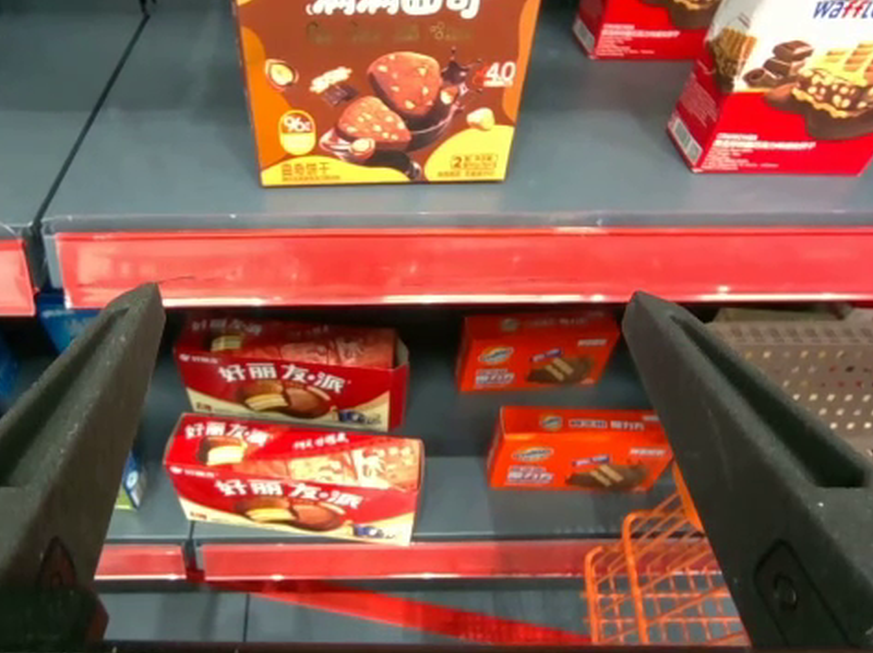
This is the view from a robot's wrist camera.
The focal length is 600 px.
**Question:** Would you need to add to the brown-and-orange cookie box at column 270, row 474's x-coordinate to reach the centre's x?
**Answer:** Yes.

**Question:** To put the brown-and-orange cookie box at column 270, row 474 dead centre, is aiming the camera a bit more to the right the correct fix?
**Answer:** No.

